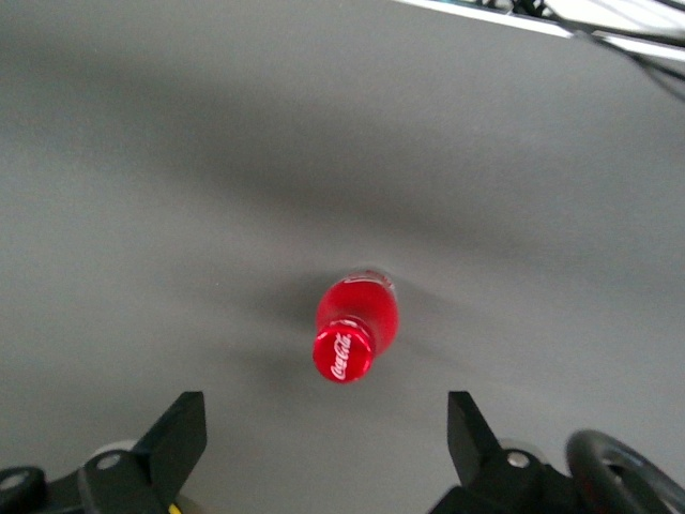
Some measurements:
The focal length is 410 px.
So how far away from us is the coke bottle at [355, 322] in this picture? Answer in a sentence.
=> The coke bottle at [355, 322] sits about 7.1 inches away.
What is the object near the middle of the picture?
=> a Coca-Cola bottle
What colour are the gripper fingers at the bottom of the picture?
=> The gripper fingers are black.
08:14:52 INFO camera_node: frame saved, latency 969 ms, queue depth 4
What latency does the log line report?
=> The log line reports a latency of 969 ms.
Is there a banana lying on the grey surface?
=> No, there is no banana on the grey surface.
